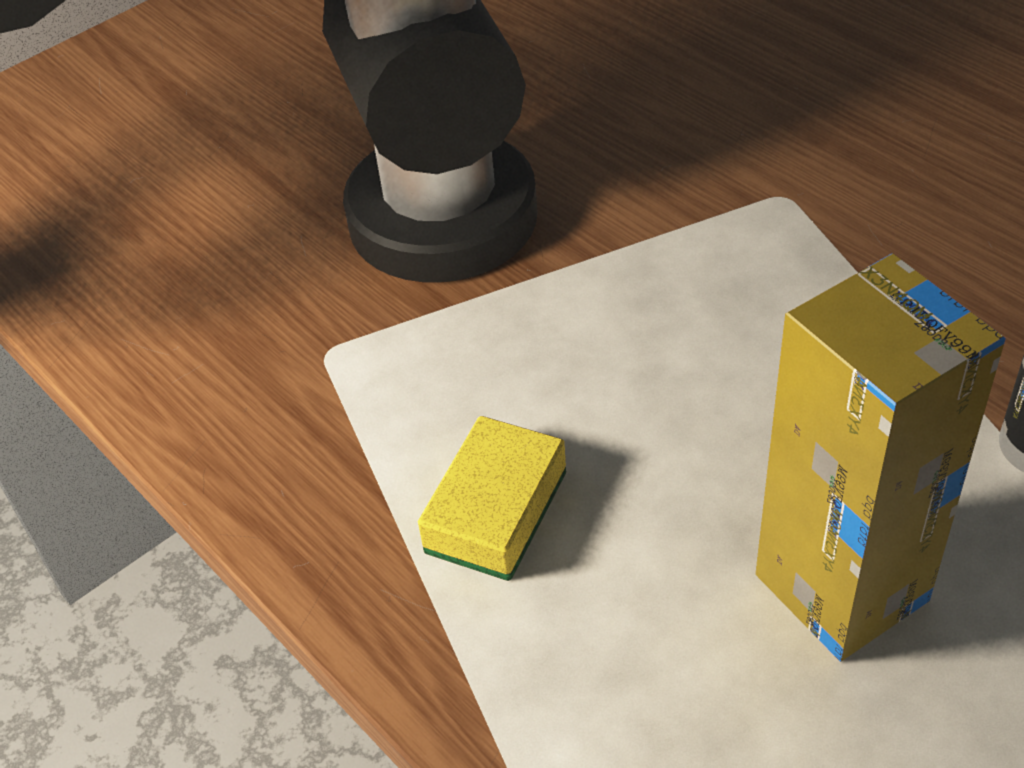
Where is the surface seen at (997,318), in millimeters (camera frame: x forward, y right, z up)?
(896, 319, 43)

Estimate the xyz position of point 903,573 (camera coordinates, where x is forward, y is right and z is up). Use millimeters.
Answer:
(705, 203, -98)

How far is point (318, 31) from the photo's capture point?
1177 mm

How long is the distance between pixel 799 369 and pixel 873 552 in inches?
4.11

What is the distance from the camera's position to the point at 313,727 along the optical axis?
1.458 m

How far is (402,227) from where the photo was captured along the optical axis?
94.4 cm

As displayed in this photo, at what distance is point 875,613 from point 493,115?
390mm

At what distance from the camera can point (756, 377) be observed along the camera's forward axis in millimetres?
875

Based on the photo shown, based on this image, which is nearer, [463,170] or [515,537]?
[515,537]

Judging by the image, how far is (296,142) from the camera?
3.522 feet

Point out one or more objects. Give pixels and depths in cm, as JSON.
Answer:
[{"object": "box", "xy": [870, 449], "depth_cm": 61.0}]

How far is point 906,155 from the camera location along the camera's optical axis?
1013mm

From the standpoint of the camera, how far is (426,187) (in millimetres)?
924

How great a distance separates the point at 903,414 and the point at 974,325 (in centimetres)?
5.6

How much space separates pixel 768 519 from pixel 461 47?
0.340m

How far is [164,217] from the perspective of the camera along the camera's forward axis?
3.356 ft

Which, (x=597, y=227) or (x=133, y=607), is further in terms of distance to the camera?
(x=133, y=607)

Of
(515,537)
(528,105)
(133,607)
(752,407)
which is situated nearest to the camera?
(515,537)
